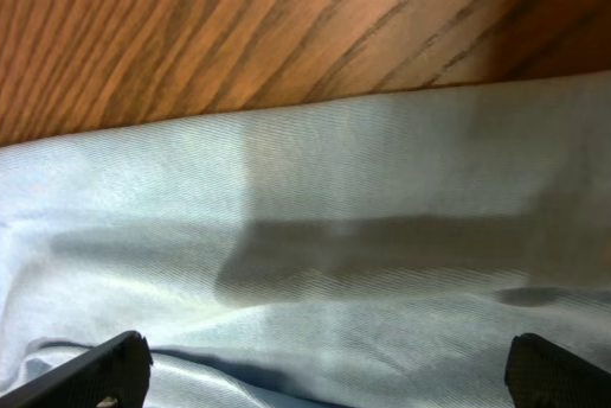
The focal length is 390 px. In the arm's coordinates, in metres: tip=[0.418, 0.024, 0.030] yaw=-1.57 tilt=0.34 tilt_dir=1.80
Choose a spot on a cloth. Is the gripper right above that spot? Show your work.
Cloth: pixel (329, 244)
Where the gripper would land: (364, 269)
Gap right in the image ≈ -0.012 m
Gap up in the image ≈ 0.007 m
Image right, in the arm's axes = (cos(yaw), sin(yaw)) = (cos(-1.57), sin(-1.57)) = (0.001, -1.000)
Image up, in the arm's axes = (-sin(yaw), cos(yaw)) = (1.000, 0.001)
Move = gap right · image right + gap up · image up = -0.012 · (0.001, -1.000) + 0.007 · (1.000, 0.001) = (0.007, 0.012) m
Target = tip + move = (0.418, 0.024) + (0.007, 0.012) = (0.425, 0.036) m
Distance to move = √(0.007² + 0.012²) = 0.014 m
Lined up (within 0.02 m)? 0.014 < 0.02, so yes
